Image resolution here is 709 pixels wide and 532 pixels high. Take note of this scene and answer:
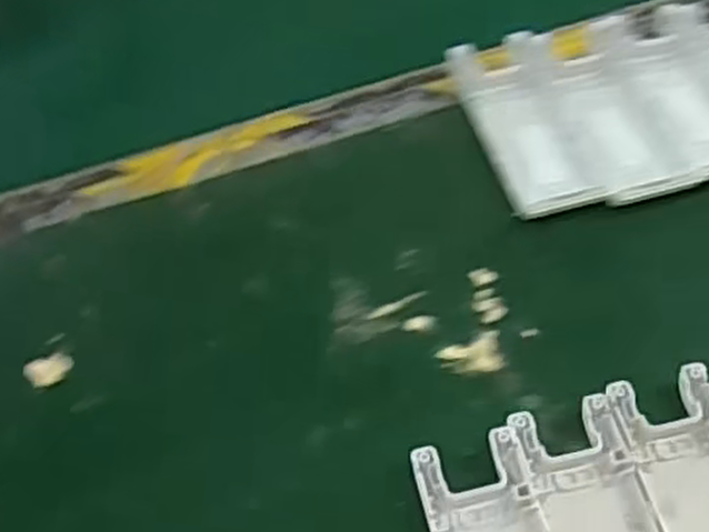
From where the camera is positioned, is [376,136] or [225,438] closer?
[225,438]

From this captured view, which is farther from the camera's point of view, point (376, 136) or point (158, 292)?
point (376, 136)

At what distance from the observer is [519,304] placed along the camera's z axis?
13.85 inches

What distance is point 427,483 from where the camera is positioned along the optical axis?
0.30 metres

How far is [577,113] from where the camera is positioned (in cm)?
40.6

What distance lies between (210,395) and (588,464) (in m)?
0.15

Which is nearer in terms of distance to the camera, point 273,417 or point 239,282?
point 273,417

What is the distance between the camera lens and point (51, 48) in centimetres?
53.7

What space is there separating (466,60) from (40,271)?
8.69 inches

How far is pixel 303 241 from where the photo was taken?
1.225 feet

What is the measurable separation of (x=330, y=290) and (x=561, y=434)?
11.3 cm

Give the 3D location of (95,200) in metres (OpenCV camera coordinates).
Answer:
(-0.118, -0.028, 0.396)

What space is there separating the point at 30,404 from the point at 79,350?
0.03 m

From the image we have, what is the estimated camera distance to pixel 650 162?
1.267ft

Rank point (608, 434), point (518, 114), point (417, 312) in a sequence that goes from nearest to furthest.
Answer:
point (608, 434), point (417, 312), point (518, 114)

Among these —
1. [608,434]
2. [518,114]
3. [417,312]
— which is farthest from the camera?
[518,114]

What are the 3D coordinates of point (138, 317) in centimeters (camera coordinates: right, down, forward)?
(-9.0, 2.3, 35.7)

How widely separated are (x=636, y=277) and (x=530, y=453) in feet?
0.32

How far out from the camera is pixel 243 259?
0.37 m

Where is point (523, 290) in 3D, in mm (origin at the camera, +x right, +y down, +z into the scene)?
(71, 11, 356)

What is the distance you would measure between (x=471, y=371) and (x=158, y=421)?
125 mm

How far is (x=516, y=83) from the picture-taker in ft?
1.36

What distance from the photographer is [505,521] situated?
29.1 cm
